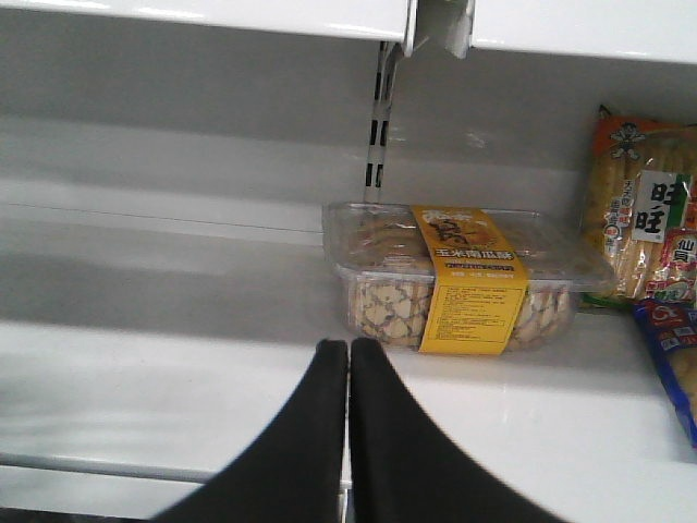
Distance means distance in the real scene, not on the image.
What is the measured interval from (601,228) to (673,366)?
15.3 cm

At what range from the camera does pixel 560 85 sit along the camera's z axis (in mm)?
544

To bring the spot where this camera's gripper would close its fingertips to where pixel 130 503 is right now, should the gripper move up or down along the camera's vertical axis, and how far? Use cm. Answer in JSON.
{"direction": "down", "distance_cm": 13.0}

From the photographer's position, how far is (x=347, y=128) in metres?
0.580

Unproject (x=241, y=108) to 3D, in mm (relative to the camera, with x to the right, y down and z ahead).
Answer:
(-113, -146, 581)

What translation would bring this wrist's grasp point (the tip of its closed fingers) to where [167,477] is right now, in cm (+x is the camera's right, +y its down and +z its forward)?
(-11.1, 11.6, 21.6)

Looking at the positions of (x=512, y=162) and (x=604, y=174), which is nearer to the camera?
(x=604, y=174)

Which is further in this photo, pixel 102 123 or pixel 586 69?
pixel 102 123

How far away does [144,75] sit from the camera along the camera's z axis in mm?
576

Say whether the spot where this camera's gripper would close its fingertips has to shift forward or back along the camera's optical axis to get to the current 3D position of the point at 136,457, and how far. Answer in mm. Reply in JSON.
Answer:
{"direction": "forward", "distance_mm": 222}

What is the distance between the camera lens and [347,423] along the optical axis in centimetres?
10.2

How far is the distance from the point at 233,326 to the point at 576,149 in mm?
396

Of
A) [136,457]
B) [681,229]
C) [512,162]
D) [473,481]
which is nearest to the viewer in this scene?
[473,481]

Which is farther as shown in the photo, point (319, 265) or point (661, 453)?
point (319, 265)

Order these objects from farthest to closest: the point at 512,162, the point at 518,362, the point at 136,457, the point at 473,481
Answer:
the point at 512,162, the point at 518,362, the point at 136,457, the point at 473,481

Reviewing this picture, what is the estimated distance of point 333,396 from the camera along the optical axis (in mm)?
90

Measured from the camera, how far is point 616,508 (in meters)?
0.329

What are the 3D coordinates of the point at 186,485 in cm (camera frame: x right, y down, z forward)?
(-9.7, 14.8, 33.1)

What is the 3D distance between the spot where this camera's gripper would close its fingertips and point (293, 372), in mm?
318

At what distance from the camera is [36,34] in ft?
1.864

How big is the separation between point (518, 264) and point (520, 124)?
20.5 centimetres

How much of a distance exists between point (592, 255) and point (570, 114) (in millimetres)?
171

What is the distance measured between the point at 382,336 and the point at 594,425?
16.9 centimetres

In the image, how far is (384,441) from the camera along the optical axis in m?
0.077

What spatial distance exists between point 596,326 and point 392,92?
30.9 centimetres

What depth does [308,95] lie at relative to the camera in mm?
569

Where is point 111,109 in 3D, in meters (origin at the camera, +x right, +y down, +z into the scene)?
(-0.257, -0.147, 0.593)
